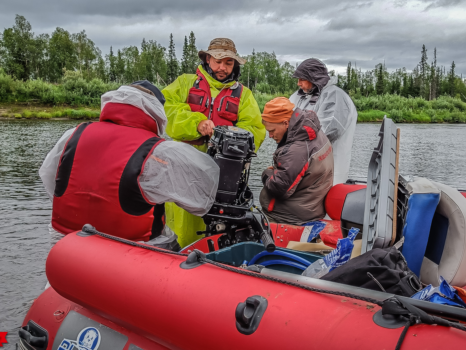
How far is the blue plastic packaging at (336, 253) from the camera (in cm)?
179.6
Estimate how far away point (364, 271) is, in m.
1.494
